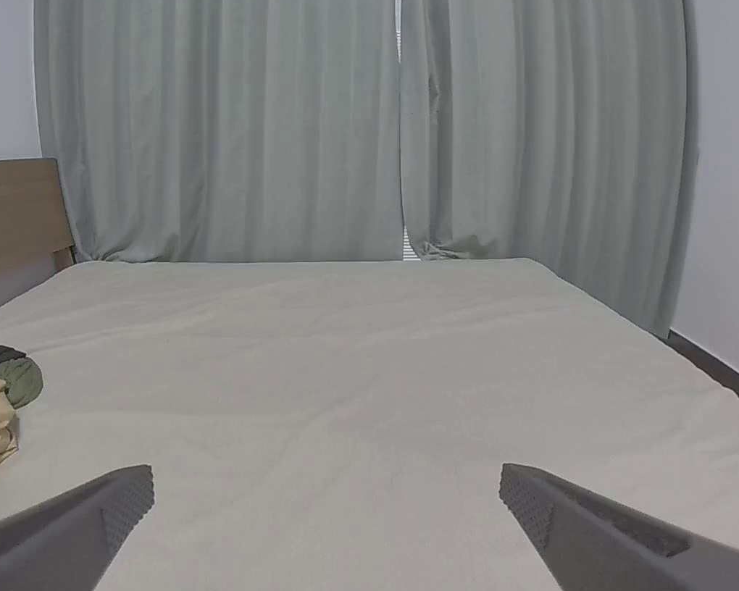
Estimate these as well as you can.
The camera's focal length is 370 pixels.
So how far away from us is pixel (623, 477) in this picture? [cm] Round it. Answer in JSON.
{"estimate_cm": 43}
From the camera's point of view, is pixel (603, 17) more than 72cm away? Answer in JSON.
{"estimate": true}
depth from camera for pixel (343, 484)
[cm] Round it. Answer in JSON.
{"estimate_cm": 43}
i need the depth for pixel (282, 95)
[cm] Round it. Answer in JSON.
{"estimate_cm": 124}
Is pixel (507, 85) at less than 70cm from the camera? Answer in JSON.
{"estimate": false}
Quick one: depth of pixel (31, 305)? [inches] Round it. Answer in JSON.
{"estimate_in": 35}
